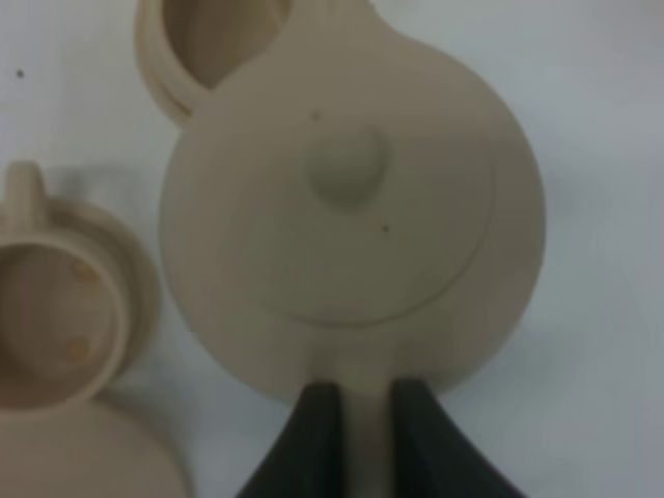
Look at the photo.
In the real scene, the point at (197, 447) and the point at (22, 435) are separated by 6.1 centimetres, point to point.
In the real scene, the point at (126, 284) and the point at (38, 239) are separated by 3.5 centimetres, point to point.
In the real scene, the point at (20, 309) and the point at (631, 80) are separated by 27.1 centimetres, point to point.
The estimated depth of the point at (197, 447) from the camera is 24.1 centimetres.
The depth at the point at (38, 239) is 17.6 centimetres.
The additional distance from the camera to the point at (631, 80), beyond the point at (126, 284), is 8.5 centimetres.
